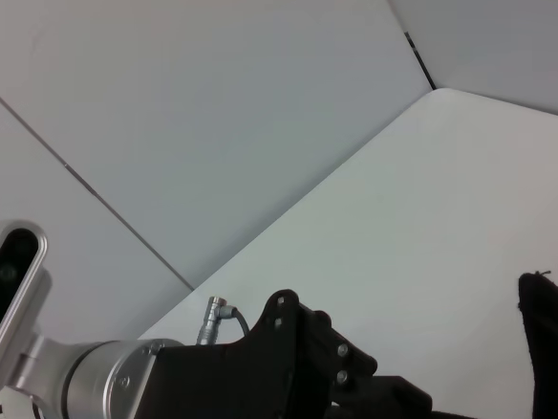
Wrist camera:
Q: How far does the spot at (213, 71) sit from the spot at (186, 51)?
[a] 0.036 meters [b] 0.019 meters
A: a
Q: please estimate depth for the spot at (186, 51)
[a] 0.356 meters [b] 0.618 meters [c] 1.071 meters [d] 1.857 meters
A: b
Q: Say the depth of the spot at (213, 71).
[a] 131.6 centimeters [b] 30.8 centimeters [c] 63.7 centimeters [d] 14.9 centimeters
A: c
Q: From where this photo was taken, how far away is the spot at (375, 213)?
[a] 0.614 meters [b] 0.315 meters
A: a
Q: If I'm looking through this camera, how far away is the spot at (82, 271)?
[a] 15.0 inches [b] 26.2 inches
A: b
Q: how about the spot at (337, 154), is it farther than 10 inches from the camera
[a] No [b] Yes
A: b
